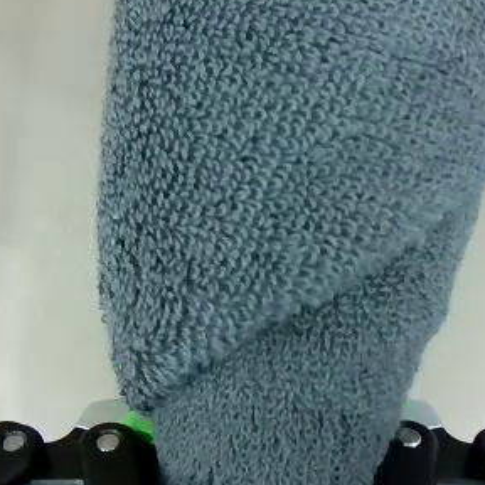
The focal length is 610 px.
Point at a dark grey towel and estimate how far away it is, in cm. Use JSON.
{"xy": [310, 125], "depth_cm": 8.3}
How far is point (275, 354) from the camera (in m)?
0.089
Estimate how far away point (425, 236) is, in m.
0.089
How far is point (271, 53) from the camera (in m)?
0.082
